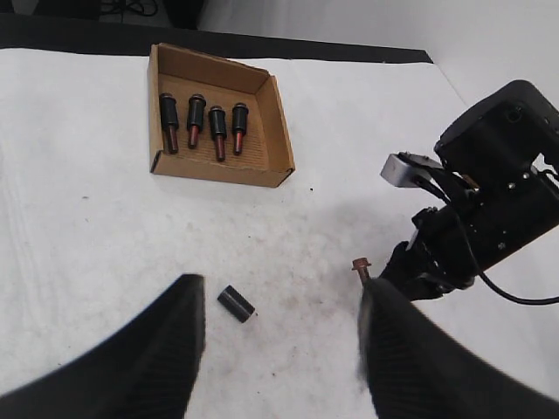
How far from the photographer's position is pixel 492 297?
58.0cm

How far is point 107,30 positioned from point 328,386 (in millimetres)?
468

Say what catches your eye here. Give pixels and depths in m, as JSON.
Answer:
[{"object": "sleeve", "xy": [236, 305], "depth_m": 0.396}]

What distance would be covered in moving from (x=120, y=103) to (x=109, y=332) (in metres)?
0.247

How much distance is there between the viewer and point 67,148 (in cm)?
41.9

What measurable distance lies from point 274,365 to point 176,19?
164.4 centimetres

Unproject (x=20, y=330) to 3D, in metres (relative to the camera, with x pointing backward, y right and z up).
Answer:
(-0.325, -0.194, -0.104)

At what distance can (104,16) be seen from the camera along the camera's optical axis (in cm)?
153.3

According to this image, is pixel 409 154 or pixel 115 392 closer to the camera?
pixel 115 392

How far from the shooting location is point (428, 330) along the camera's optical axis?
8.9 centimetres

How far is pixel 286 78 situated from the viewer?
2.079 feet

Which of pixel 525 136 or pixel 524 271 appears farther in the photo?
pixel 524 271

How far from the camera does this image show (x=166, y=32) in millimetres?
567

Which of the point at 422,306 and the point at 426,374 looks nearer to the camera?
the point at 426,374

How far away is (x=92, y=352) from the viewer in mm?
77

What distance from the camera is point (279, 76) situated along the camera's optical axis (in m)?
0.629

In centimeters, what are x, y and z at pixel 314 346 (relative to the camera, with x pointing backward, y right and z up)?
(-42.6, 3.4, -15.3)

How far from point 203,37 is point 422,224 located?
399 millimetres
